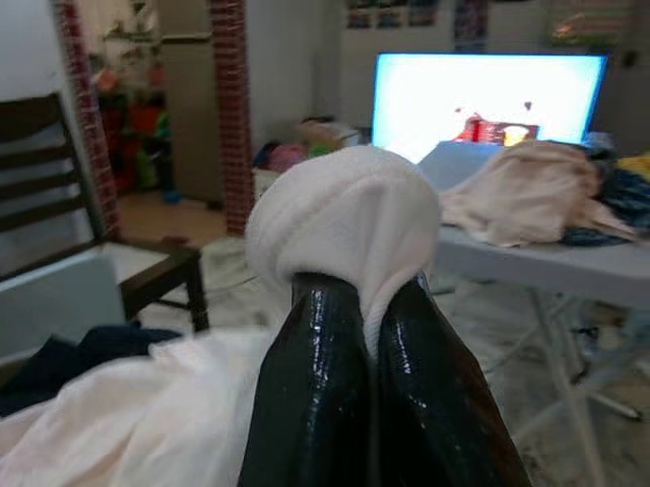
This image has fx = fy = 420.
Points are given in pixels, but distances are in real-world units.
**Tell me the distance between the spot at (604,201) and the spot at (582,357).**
48.4 cm.

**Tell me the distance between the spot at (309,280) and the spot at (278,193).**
2.7 cm.

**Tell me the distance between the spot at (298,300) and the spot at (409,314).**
2.0 cm.

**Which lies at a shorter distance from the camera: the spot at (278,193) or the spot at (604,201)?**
The spot at (278,193).

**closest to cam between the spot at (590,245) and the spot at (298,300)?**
The spot at (298,300).

